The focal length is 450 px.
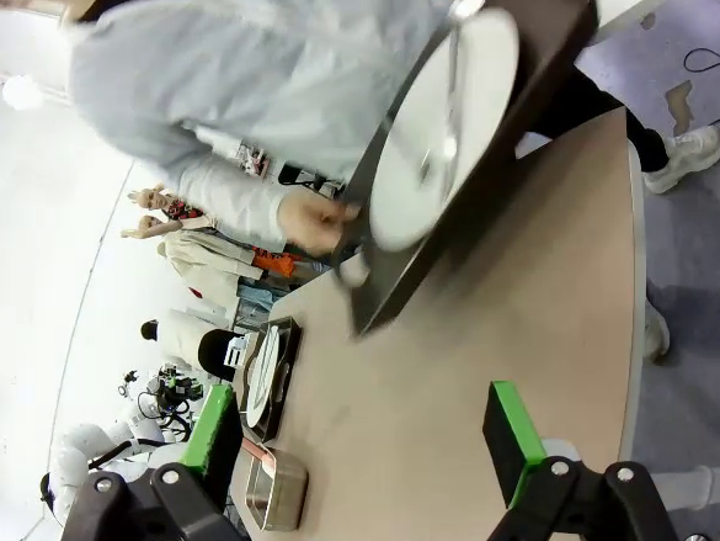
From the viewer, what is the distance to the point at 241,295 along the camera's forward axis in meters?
3.16

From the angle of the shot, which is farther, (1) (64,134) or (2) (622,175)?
(1) (64,134)

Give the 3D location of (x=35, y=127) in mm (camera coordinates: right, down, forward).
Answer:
(-4150, -1817, 4424)

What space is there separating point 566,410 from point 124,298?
5245 mm

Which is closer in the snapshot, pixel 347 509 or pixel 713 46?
pixel 347 509

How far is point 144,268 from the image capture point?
4.81 m

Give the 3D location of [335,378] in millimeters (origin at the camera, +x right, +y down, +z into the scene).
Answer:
(-38, 165, 667)

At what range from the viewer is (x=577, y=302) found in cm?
28.7

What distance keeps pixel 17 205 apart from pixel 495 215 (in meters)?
5.77

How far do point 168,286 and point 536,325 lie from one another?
5.15 meters

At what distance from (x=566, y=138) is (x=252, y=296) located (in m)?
3.02

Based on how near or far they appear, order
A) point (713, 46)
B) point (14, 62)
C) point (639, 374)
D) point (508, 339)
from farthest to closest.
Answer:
point (14, 62)
point (713, 46)
point (508, 339)
point (639, 374)

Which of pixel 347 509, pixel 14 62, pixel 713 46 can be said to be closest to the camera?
pixel 347 509

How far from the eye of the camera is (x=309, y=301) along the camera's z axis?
94.1 centimetres

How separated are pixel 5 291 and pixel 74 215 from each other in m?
1.26

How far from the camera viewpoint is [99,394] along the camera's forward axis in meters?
4.35

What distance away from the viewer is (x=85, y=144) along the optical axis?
4.71m

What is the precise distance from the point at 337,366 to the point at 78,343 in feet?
16.11

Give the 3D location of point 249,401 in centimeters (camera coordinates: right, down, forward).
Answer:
(-29.5, 34.5, 113.0)

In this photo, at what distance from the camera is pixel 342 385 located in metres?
0.63

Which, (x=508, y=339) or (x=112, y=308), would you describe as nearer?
(x=508, y=339)

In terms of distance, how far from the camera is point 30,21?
3.51 metres

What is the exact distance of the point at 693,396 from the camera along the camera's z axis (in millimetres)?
854
